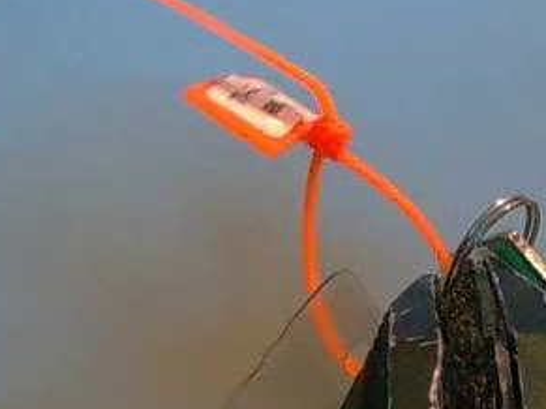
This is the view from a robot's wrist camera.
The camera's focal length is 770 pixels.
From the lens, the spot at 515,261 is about 4 inches away.
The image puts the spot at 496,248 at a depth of 4 inches.
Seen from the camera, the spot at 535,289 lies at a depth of 4 inches.
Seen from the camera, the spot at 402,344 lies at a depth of 3 inches.
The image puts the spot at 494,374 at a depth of 3 inches.
